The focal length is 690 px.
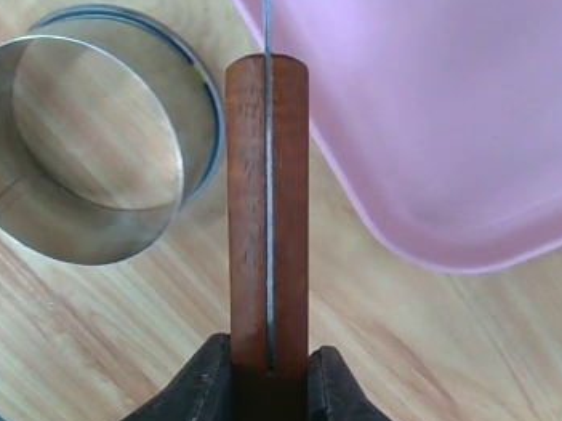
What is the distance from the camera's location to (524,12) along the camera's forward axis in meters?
0.186

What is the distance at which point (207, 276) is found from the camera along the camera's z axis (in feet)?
0.791

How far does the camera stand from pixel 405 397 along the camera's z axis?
250 mm

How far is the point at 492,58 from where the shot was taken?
0.192m

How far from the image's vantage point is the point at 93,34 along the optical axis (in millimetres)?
185

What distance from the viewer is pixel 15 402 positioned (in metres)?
0.283

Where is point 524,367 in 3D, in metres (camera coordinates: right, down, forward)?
(0.086, 0.056, 0.236)

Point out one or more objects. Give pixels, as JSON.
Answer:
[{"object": "metal ring", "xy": [85, 133]}]

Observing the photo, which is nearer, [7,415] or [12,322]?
[12,322]

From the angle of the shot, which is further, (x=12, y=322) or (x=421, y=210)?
(x=12, y=322)

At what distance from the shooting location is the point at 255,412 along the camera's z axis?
0.101 meters

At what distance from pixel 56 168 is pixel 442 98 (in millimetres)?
126

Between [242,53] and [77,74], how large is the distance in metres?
0.052

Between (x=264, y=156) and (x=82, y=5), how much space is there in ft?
0.384

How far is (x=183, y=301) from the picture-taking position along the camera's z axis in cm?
24.7

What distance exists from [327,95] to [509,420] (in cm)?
13.9

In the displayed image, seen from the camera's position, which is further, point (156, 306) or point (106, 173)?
point (156, 306)

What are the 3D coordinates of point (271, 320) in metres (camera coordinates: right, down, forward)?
(-0.002, 0.019, 0.119)
